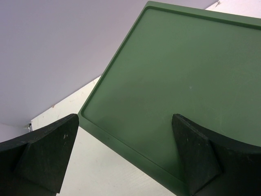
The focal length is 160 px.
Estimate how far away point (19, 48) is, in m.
0.298
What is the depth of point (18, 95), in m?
0.389
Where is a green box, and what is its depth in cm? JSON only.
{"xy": [175, 77], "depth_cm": 16.5}
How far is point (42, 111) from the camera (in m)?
0.482
